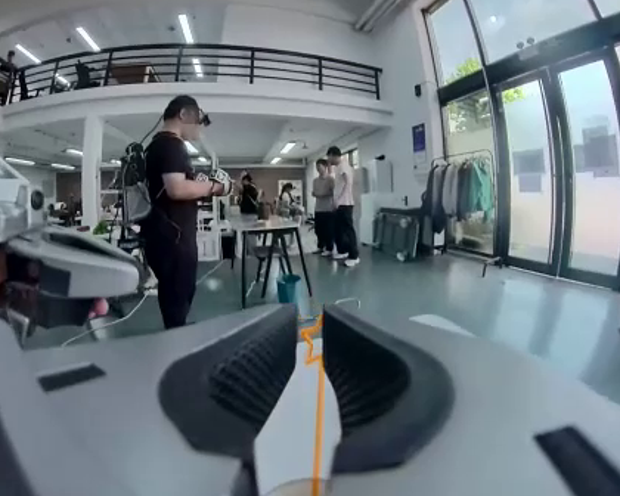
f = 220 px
Q: Distance from camera: which is greater, point 130,93 or point 247,14? Answer in JSON.
A: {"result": "point 247,14"}
Q: What is the distance between the camera and point 262,36 in metres? Answer in JSON.
A: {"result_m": 2.99}
Q: So which is further, point 442,90 or point 383,293? Answer in JSON.
A: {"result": "point 442,90"}
Q: Could you tell me how far apart point 130,93 and point 442,90 really are in metres? Answer in JSON.
A: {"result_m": 5.21}
